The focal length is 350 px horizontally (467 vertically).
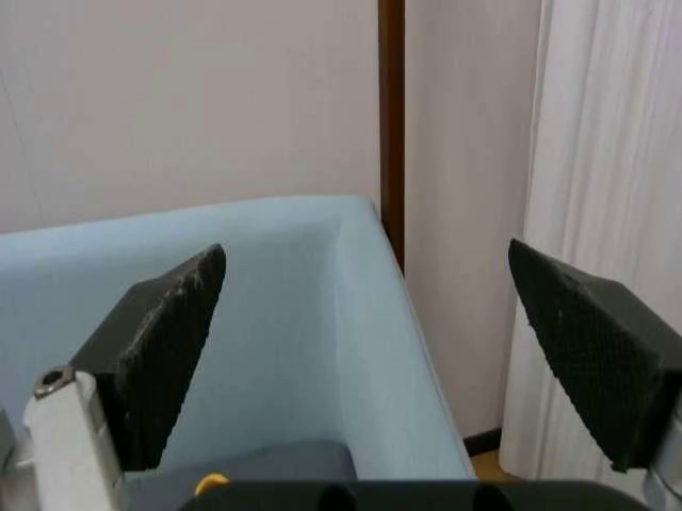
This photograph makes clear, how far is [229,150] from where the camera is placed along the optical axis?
0.738 m

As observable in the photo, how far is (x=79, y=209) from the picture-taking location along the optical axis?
0.722 metres

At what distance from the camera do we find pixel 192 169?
0.739 metres
